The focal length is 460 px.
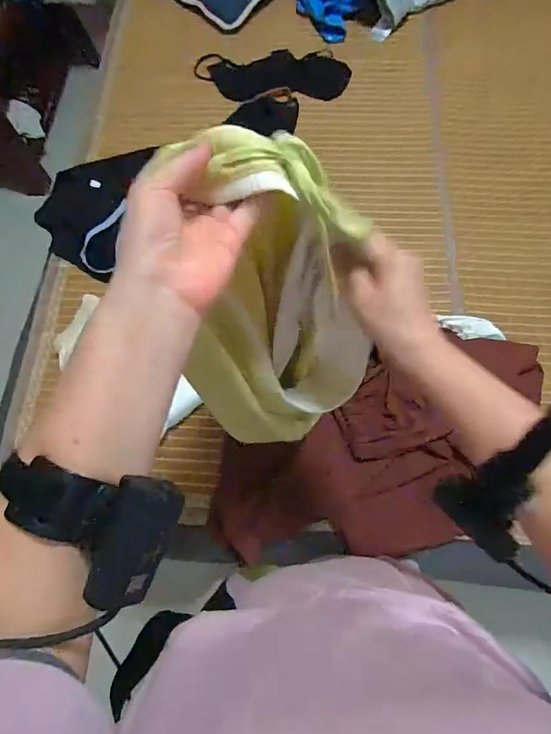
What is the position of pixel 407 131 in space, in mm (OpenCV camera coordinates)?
(352, -627, 1214)

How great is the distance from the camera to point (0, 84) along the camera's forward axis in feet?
4.634

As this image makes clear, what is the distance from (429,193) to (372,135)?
0.223 metres

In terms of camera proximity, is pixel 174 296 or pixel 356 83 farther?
pixel 356 83

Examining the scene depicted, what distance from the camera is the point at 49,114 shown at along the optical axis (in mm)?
1517

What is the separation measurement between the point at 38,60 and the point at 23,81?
7.8 cm

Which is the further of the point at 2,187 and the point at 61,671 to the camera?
the point at 2,187

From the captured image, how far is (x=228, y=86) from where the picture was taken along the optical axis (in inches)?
45.76

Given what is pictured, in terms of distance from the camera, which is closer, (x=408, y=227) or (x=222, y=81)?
(x=222, y=81)

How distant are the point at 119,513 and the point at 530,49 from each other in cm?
159.0

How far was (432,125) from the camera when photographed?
1195 millimetres

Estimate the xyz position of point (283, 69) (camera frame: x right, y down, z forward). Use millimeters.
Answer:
(19, -744, 1141)

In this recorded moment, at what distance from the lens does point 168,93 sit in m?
1.244

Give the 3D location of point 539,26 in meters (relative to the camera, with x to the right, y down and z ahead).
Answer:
(0.706, -0.910, 1.222)

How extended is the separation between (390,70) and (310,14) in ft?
0.791

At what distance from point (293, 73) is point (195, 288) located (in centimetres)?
110.8

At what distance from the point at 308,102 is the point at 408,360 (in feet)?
3.504

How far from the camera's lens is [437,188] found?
49.09 inches

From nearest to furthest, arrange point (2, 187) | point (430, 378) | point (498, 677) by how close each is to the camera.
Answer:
point (498, 677) → point (430, 378) → point (2, 187)

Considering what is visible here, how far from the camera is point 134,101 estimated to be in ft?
4.009

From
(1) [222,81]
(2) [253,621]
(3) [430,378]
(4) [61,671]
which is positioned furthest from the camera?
(1) [222,81]

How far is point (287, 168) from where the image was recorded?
0.306 m

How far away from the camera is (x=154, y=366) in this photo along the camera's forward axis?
10.69 inches
